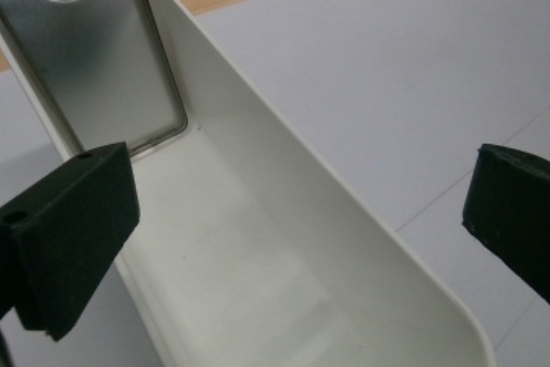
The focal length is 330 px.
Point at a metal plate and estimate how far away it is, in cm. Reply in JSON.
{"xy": [100, 69], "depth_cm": 21.5}
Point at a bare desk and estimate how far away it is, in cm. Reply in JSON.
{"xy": [428, 98], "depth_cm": 32.7}
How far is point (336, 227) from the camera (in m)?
0.166
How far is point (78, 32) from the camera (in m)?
0.199
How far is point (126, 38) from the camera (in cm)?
21.7
